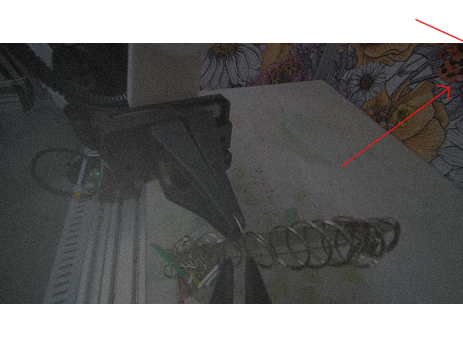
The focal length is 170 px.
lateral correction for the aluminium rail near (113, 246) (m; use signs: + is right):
-0.206
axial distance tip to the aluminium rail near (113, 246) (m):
0.141
